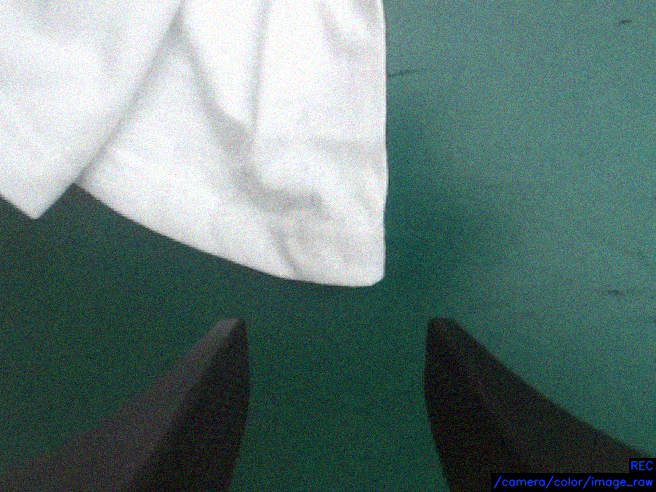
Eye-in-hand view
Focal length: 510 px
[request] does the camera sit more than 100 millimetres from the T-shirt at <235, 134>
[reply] Yes
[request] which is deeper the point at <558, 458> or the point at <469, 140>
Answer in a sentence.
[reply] Of the point at <558, 458> and the point at <469, 140>, the camera is farther from the point at <469, 140>.
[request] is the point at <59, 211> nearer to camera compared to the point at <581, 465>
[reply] No
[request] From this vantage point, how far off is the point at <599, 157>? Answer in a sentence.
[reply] The distance from the camera to the point at <599, 157> comes out to 169 millimetres.
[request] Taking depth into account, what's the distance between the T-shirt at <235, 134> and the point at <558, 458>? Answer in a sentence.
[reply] The T-shirt at <235, 134> and the point at <558, 458> are 138 millimetres apart.
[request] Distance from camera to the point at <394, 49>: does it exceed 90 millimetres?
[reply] Yes
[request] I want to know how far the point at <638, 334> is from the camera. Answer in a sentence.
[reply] The camera sees the point at <638, 334> at a depth of 180 millimetres.
